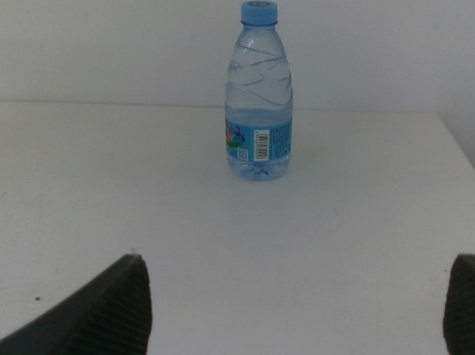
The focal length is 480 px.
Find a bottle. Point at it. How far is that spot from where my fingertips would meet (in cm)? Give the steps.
Where the fingertips would meet: at (296, 295), depth: about 11.9 cm
Bottle: at (259, 77), depth: about 43.6 cm
Forward = object depth - fingertip depth = 43.6 - 11.9 = 31.7 cm
Right of the fingertips: about -1.3 cm
Down from the fingertips: about -11.0 cm
Total distance = sqrt(forward^2 + right^2 + down^2) = sqrt(31.7^2 + (-1.3)^2 + (-11.0)^2) = 33.6 cm
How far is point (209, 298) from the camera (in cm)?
33.9
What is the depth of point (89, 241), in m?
0.391
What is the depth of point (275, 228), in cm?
41.3
